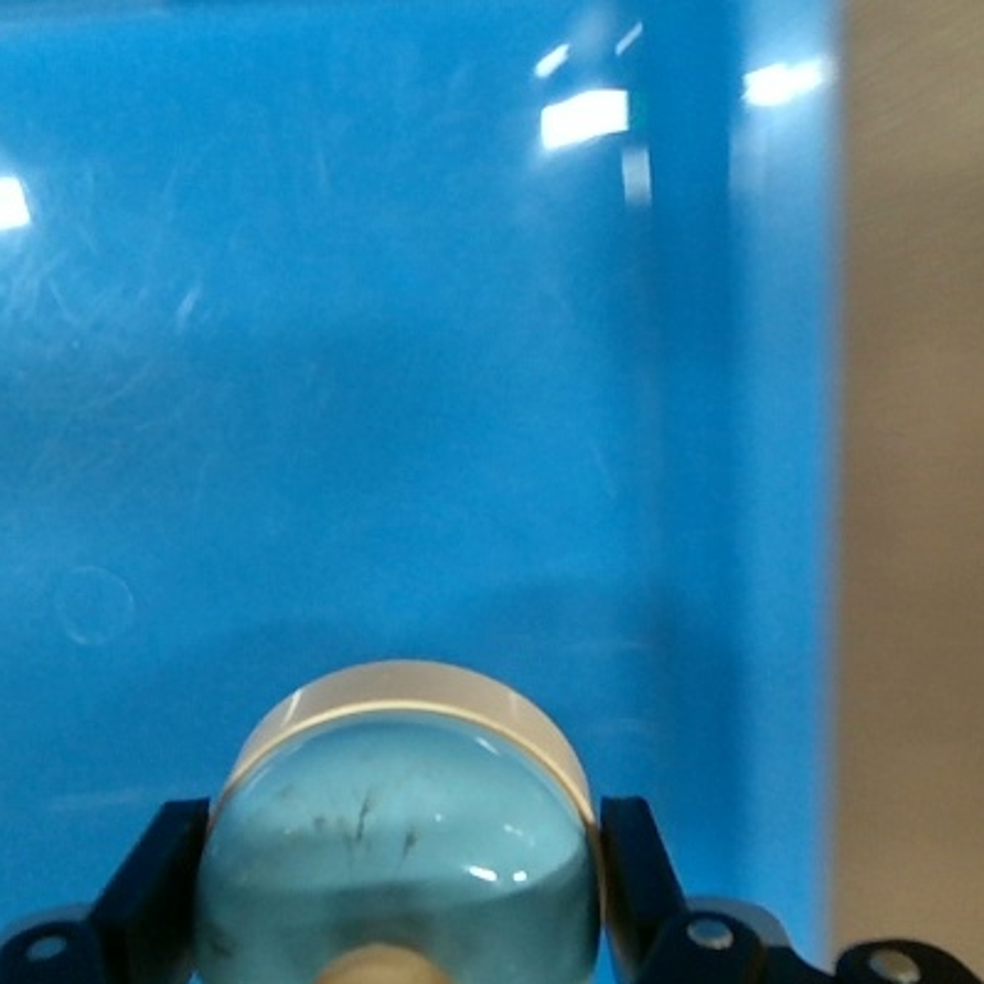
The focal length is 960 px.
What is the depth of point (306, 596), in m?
0.190
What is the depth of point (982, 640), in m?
0.199
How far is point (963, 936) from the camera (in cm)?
21.7
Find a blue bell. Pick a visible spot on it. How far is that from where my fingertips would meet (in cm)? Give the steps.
Where the fingertips would meet: pixel (403, 837), depth ≈ 16.4 cm
Blue bell: pixel (397, 881), depth ≈ 12.3 cm
Forward = object depth − fingertip depth = 12.3 − 16.4 = -4.1 cm
Right of the fingertips ≈ 0.2 cm
Down from the fingertips ≈ -0.9 cm
Distance = √(forward² + right² + down²) = √((-4.1)² + 0.2² + (-0.9)²) = 4.2 cm
